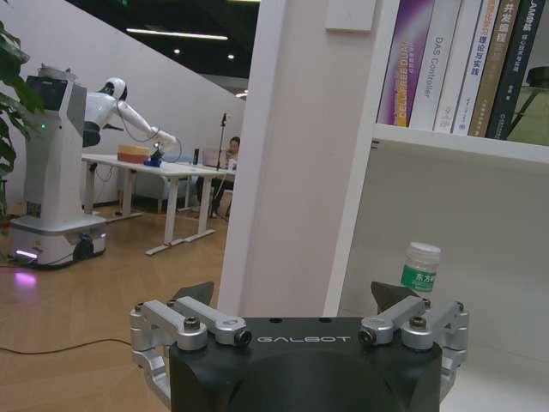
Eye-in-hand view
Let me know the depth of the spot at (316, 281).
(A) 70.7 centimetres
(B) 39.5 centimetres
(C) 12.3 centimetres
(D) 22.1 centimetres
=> A
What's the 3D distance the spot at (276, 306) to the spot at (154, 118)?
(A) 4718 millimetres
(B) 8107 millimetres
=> A
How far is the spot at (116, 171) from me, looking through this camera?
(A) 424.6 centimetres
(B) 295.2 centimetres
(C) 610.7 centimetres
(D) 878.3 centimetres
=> A
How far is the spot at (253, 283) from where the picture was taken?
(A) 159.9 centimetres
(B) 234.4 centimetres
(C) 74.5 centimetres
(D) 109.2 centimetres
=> C
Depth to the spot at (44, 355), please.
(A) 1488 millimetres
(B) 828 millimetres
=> A
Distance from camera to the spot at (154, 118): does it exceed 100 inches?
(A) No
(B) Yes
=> B
